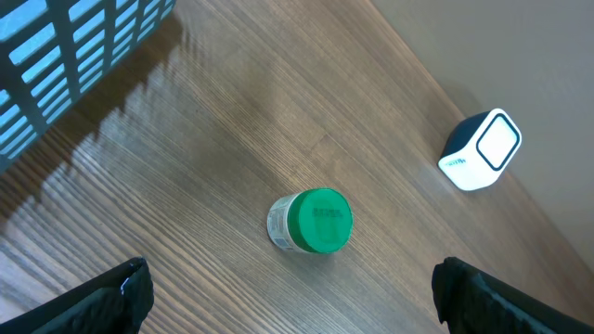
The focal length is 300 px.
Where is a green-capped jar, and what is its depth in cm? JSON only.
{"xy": [310, 214], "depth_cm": 29.7}
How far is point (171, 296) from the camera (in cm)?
29.9
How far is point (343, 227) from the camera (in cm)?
31.0
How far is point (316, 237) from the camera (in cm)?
29.4
